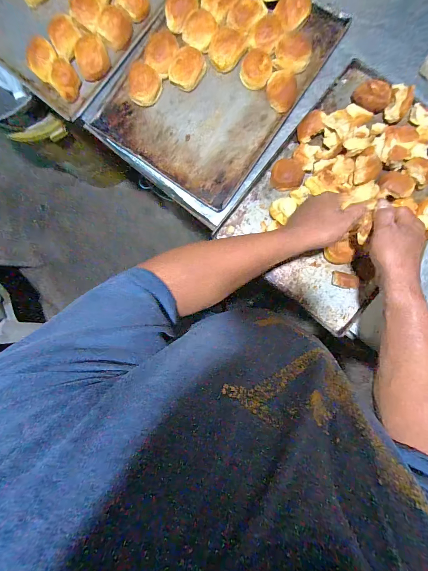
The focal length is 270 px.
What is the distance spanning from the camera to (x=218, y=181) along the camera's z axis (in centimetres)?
55.1

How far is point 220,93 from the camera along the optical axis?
21.98 inches

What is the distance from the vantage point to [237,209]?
550 millimetres

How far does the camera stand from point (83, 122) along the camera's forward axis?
0.577 meters

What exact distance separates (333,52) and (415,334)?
1.835 ft

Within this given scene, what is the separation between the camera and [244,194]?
55.2 centimetres

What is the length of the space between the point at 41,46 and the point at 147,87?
0.703ft

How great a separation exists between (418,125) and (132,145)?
21.53 inches

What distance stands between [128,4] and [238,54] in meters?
0.245

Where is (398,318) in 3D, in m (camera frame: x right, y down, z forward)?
(0.238, 0.042, 0.356)

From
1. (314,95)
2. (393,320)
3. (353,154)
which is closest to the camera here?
(393,320)

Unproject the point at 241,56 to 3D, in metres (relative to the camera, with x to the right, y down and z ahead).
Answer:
(0.053, -0.448, 0.538)

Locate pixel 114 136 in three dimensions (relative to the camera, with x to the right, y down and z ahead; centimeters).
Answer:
(-20.4, -30.6, 56.0)

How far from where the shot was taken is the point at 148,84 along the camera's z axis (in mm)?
543

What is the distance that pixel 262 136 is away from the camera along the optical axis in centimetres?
55.2

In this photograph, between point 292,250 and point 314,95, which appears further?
point 314,95

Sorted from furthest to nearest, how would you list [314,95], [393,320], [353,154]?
[314,95]
[353,154]
[393,320]

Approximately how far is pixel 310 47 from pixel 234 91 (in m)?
0.161

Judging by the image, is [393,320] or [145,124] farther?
[145,124]

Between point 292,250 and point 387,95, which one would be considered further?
point 387,95

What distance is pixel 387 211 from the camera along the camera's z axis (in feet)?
1.328

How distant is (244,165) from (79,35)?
1.340ft

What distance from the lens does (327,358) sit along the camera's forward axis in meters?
0.369
